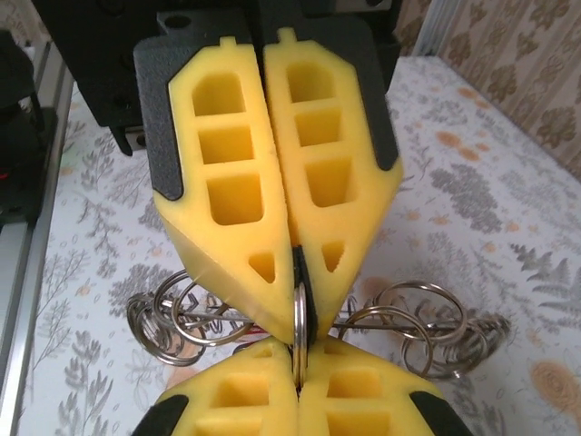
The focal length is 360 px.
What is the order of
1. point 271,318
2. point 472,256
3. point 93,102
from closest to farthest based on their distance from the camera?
point 271,318 → point 93,102 → point 472,256

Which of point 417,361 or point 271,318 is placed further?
point 417,361

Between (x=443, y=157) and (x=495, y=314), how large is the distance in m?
0.253

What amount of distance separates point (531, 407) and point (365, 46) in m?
0.353

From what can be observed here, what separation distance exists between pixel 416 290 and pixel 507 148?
1.138ft

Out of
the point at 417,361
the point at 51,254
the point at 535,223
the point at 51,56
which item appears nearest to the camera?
the point at 417,361

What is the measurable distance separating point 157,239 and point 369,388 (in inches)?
13.22

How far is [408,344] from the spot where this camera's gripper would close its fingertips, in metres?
0.247

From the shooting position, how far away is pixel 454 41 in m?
0.770

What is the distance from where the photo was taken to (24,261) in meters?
0.335

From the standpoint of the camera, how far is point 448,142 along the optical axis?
1.814 ft

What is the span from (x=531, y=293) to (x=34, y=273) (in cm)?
50.5

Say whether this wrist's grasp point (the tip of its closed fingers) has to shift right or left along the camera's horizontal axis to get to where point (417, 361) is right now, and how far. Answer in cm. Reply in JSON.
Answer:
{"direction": "right", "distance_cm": 11.0}

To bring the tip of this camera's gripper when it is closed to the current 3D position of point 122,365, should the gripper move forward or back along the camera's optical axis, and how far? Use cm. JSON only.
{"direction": "forward", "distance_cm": 19.1}

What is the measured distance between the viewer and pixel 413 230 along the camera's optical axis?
42.1cm

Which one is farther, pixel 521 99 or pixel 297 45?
pixel 521 99

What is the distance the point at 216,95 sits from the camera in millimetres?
81

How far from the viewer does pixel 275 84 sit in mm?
78

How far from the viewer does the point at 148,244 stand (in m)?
0.362

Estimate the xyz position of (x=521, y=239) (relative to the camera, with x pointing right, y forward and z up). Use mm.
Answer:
(282, 433, -27)

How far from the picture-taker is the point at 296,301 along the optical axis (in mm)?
68

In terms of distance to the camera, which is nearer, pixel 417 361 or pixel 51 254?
pixel 417 361

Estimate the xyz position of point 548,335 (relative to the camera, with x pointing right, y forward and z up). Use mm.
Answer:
(255, 350, -118)

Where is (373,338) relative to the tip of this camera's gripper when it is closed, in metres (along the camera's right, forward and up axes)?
(0.073, 0.232, -0.075)

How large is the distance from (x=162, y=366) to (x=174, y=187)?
265 millimetres

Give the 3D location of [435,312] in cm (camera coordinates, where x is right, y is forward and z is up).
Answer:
(14.2, 35.2, -9.4)

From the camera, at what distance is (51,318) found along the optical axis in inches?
11.85
